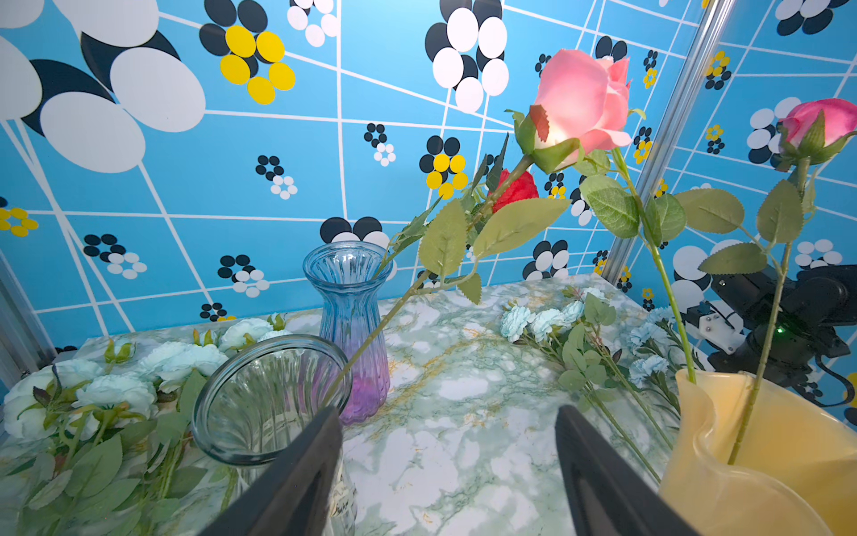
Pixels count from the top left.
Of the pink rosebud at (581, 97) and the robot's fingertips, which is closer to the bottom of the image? the robot's fingertips
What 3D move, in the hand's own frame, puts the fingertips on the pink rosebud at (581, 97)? 7.3 cm to the right, then 8.4 cm up, then 11.3 cm forward
